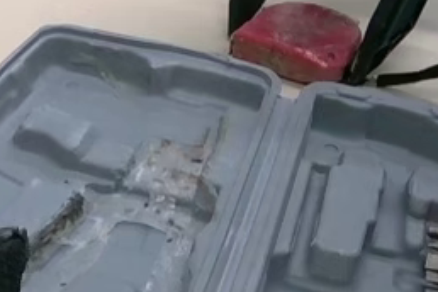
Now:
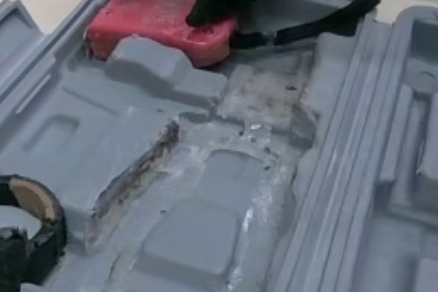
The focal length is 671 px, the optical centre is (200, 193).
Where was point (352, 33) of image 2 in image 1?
[257, 107]
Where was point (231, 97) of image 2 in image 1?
[138, 169]
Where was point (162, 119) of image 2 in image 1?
[67, 191]
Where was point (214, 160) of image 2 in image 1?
[117, 232]
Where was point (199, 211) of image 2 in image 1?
[98, 283]
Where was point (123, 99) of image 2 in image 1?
[30, 169]
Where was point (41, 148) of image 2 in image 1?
out of view
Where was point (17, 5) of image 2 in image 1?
out of view
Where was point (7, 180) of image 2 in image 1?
out of view
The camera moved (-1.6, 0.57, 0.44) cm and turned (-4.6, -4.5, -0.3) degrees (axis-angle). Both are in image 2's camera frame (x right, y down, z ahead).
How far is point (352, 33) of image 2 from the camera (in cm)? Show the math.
Match in image 1: (257, 107)
Lens distortion: small
Without the rotation = (257, 107) rotated by (4.6, 4.5, 0.3) degrees = (312, 51)
Shift in x = 312 - 352 = -40 px
Pixels from centre = 312 - 200 = 112 px
Depth = (focal length * move right - pixels from centre * move ahead) / shift = (671 * (-1.6) - 112 * 0.44) / (-40) = (-1073.6 - 49.28) / (-40) = -1122.88 / (-40) = 28.1 cm
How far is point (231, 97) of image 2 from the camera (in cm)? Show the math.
Match in image 1: (138, 169)
Lens distortion: small
Without the rotation = (138, 169) rotated by (4.6, 4.5, 0.3) degrees = (191, 115)
Shift in x = 191 - 231 = -40 px
Pixels from centre = 191 - 200 = -9 px
Depth = (focal length * move right - pixels from centre * move ahead) / shift = (671 * (-1.6) - (-9) * 0.44) / (-40) = (-1073.6 - (-3.96)) / (-40) = -1069.64 / (-40) = 26.7 cm
